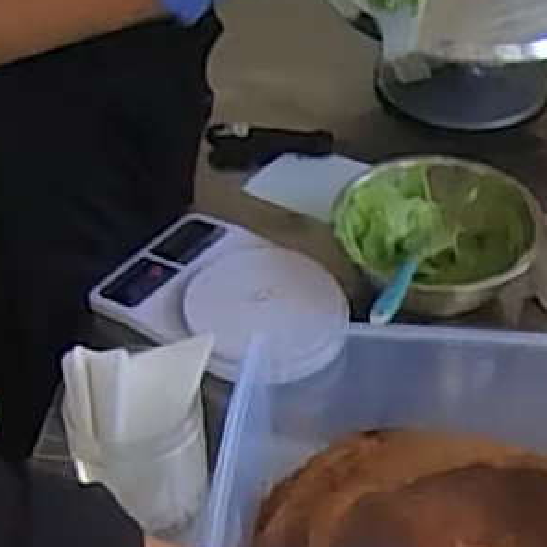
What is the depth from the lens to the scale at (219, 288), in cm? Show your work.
Opposite edges: (134, 253), (337, 354)
Actual span across the view ≈ 18.4 cm
Span in the image = √((337 − 134)² + (354 − 253)²) = 227 px
Focal length ≈ 1050 px
Distance from the camera = focal length × actual span ÷ span in the image = 1050 × 18.4 ÷ 227 = 85.1 cm
